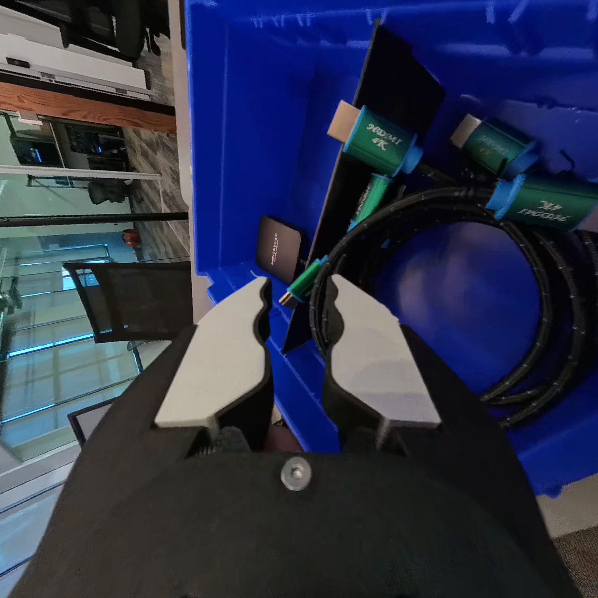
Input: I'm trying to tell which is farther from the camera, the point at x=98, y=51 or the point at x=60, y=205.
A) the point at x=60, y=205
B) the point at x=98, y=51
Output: A
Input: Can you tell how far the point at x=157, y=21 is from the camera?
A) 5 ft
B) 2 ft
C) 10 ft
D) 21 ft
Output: A
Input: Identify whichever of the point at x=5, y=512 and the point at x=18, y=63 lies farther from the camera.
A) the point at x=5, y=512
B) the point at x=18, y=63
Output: A
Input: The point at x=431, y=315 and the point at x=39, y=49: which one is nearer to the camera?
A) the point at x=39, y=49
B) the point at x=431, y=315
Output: B
